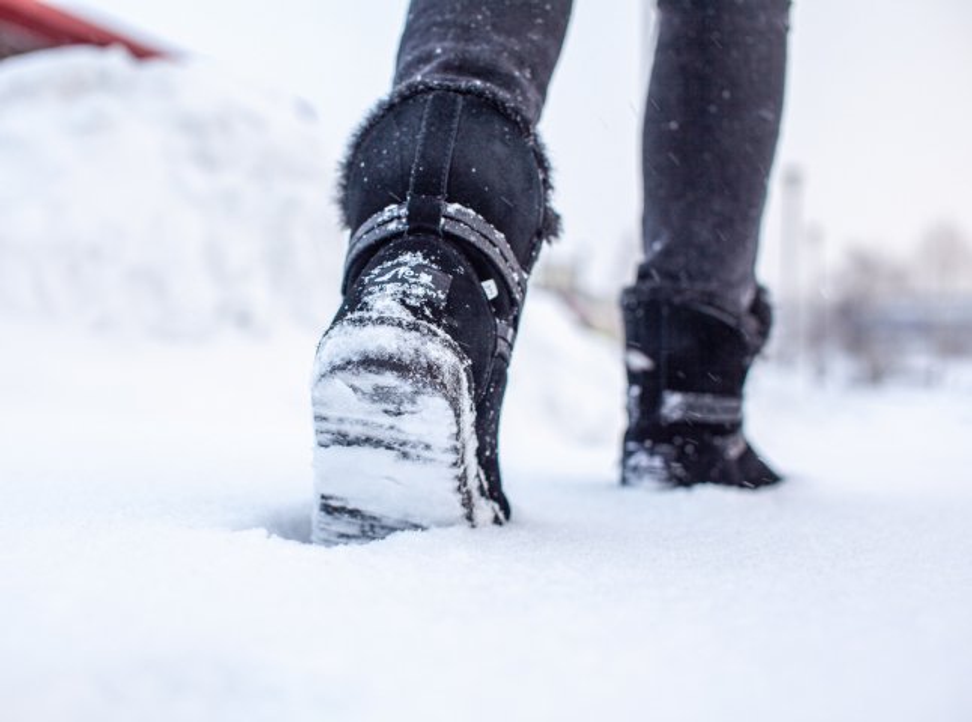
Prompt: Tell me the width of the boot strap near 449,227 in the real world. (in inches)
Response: 0.8

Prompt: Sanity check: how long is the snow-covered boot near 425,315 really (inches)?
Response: 10.8

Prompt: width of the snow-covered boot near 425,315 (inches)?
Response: 4.2

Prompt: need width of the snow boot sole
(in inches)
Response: 3.7

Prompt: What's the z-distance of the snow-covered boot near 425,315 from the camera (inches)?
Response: 24.7

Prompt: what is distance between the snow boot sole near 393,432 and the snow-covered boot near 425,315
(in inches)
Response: 2.8

